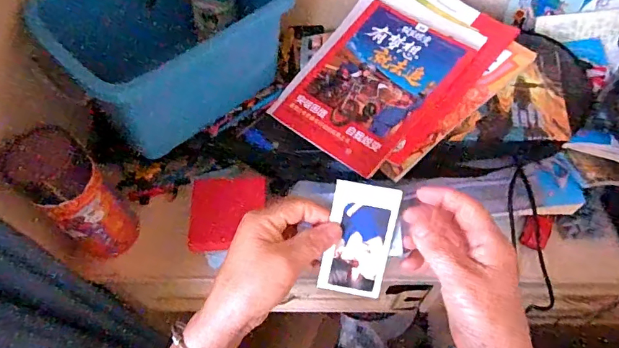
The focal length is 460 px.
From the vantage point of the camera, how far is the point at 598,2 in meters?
0.668

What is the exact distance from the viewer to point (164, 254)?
0.639m

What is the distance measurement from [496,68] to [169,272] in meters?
0.520

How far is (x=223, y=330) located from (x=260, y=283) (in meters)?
0.043

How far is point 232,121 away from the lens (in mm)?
633

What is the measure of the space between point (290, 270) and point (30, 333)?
0.961 ft

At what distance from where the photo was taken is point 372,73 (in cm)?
60.9

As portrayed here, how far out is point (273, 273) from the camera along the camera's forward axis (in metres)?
0.330

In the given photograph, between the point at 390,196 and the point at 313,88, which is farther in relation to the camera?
the point at 313,88

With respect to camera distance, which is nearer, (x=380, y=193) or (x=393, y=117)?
(x=380, y=193)

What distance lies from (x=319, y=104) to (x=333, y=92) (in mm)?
26

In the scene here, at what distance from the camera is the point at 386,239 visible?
36.6cm

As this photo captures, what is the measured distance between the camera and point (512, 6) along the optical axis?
2.218 ft

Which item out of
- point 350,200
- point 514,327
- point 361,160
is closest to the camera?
point 514,327

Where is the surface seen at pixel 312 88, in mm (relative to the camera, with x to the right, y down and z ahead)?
(4, -116, 624)

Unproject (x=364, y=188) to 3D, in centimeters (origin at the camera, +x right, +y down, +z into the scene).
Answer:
(4.3, 1.1, 36.0)

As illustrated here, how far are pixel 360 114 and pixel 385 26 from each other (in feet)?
0.471

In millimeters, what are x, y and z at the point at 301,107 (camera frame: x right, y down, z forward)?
(-10, -89, 612)

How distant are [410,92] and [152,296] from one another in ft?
1.442

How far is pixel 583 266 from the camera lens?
0.586m

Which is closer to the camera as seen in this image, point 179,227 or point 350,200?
point 350,200

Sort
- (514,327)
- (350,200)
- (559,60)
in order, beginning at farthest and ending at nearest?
(559,60) → (350,200) → (514,327)

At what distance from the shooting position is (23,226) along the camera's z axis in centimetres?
45.1
